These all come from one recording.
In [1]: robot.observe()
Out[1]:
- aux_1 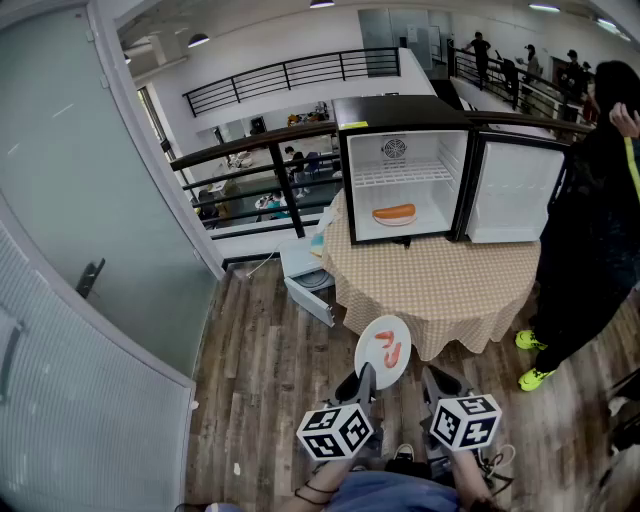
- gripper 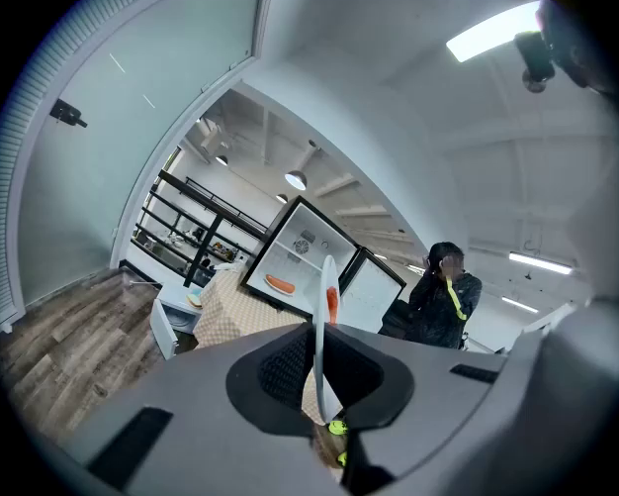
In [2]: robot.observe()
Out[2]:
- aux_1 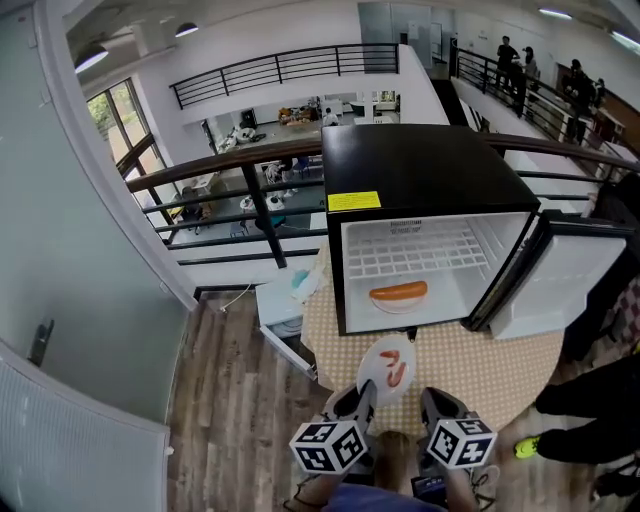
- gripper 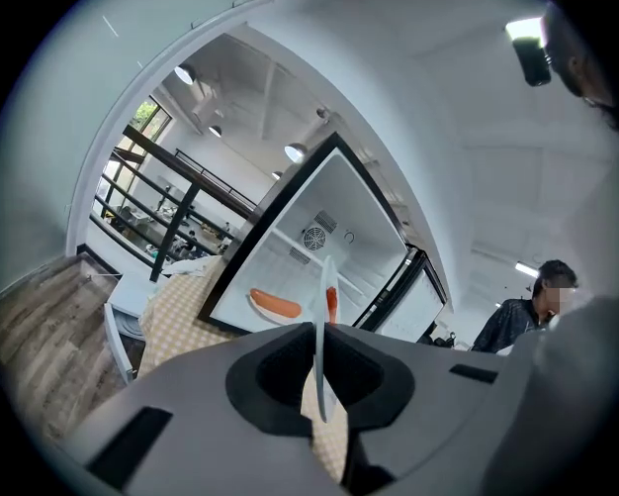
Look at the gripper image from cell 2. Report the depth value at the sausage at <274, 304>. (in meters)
0.401 m.
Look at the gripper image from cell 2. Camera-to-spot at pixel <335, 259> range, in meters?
0.580 m.
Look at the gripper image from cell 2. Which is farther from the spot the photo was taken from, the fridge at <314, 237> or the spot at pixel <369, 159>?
The spot at pixel <369, 159>.
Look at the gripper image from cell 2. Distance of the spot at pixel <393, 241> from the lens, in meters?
0.414 m.
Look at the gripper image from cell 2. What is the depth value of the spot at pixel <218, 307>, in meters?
0.262 m.
